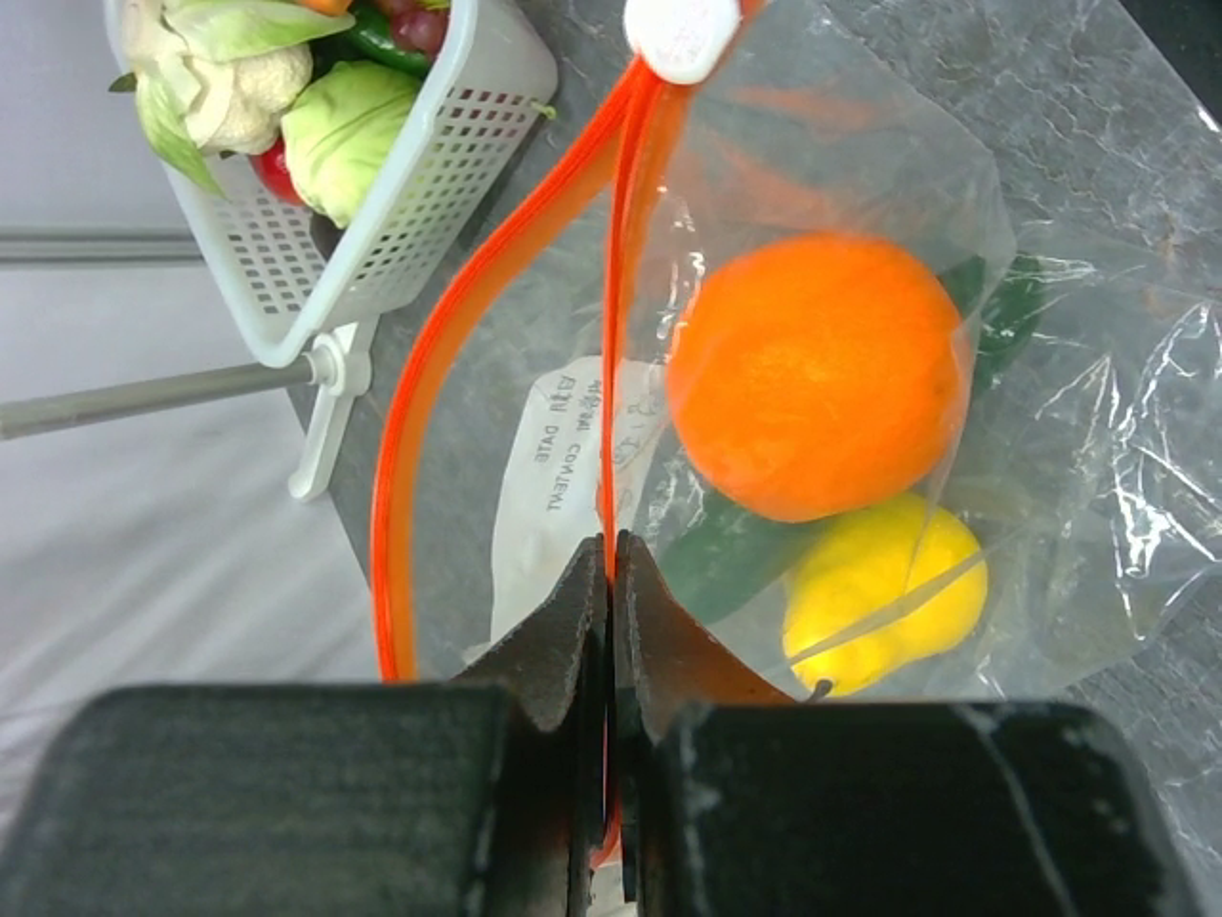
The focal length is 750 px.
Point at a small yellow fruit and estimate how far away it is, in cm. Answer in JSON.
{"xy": [875, 554], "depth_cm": 25.1}
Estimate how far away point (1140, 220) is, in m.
0.243
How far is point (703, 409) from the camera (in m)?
0.193
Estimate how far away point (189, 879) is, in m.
0.029
